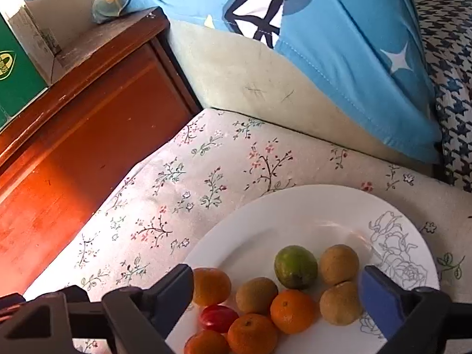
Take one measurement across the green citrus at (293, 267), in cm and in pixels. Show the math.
Physical size ≈ 3.0 cm
Opposite edges: (274, 267), (317, 267)
Apparent size = 317 − 274 = 43 px
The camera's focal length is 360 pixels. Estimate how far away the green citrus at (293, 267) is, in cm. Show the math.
Depth = focal length × physical size / apparent size = 360 × 3.0 / 43 = 25.1 cm
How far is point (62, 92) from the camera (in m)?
0.344
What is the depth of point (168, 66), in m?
0.445
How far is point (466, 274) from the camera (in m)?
0.206
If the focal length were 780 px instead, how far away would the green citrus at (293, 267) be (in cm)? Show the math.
Depth = focal length × physical size / apparent size = 780 × 3.0 / 43 = 54.4 cm
